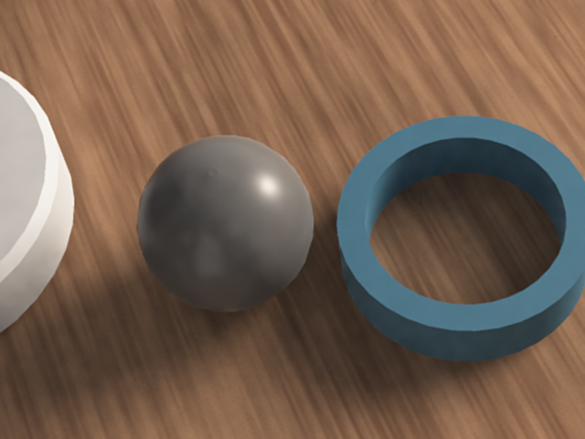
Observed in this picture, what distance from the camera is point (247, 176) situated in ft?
1.560

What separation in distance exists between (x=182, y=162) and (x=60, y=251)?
0.266 ft

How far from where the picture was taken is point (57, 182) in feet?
1.718

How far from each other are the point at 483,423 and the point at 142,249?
0.141 m

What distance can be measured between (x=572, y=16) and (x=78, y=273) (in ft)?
0.799

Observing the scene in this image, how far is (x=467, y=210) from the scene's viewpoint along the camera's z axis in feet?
1.759

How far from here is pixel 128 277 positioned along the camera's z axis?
0.533 m

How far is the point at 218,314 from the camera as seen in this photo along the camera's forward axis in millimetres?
520

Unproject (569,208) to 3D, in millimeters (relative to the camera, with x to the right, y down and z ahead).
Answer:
(105, -4, 504)

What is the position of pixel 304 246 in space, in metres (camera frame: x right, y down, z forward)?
(0.005, 0.010, 0.491)

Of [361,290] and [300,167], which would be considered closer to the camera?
[361,290]

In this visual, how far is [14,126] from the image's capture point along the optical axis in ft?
1.758

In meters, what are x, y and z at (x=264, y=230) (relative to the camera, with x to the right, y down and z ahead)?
(-0.010, 0.004, 0.473)

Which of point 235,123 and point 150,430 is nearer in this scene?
point 150,430

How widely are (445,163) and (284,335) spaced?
3.86 inches

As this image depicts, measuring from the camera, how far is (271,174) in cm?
48.1

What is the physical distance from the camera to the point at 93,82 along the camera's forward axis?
59.1 centimetres

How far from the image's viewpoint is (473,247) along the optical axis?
20.73 inches

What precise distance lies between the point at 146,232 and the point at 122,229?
0.063 meters

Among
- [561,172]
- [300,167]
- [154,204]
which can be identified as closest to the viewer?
[154,204]

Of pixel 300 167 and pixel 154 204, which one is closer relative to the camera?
pixel 154 204

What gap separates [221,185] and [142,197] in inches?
1.50

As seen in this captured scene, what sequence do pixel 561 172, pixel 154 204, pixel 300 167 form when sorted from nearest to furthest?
1. pixel 154 204
2. pixel 561 172
3. pixel 300 167
